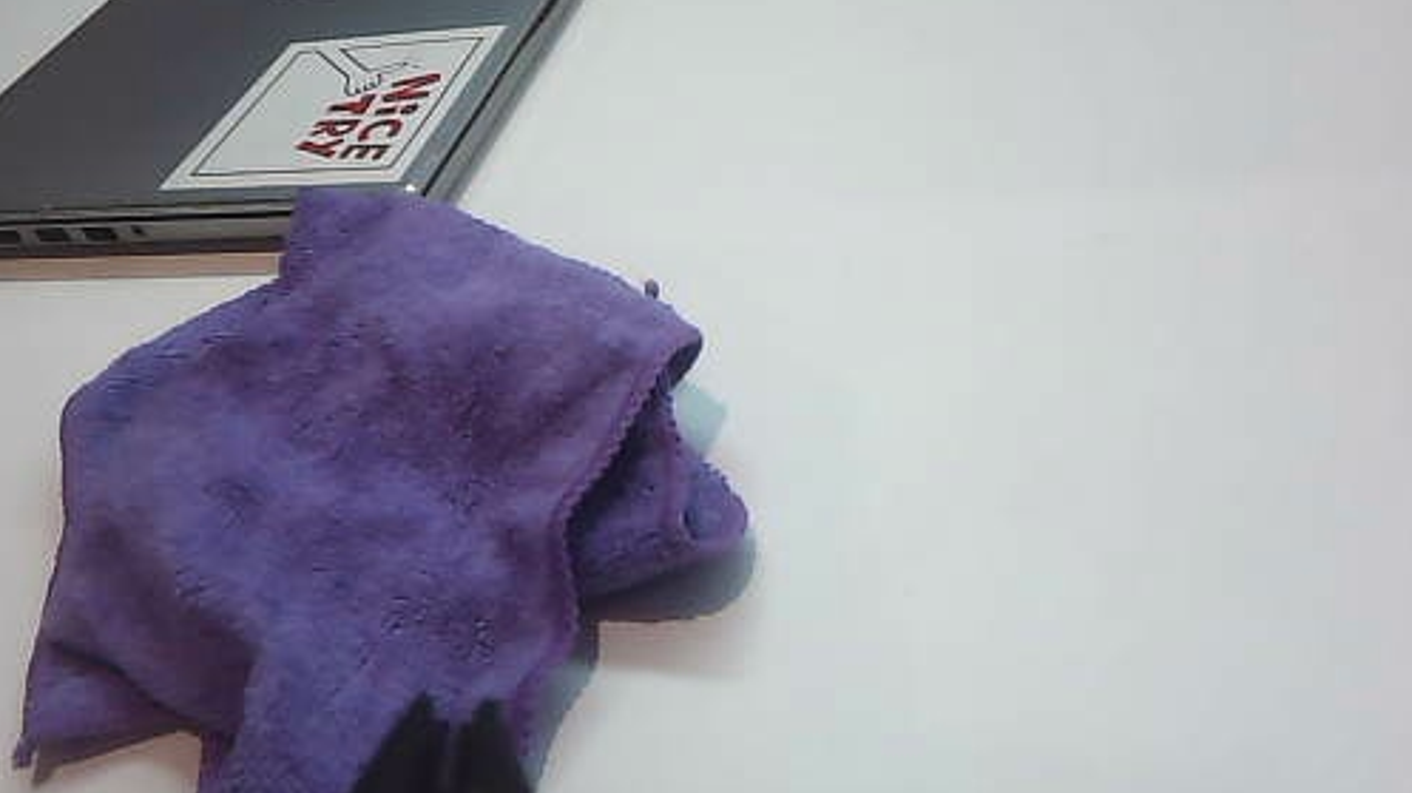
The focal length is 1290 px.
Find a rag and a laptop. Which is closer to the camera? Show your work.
Rag: at (367, 484), depth: about 27.8 cm
Laptop: at (311, 32), depth: about 48.9 cm
Depths: 27.8 < 48.9
Closer: rag
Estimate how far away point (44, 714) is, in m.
0.268
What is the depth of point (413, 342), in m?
0.290
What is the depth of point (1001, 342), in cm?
29.0
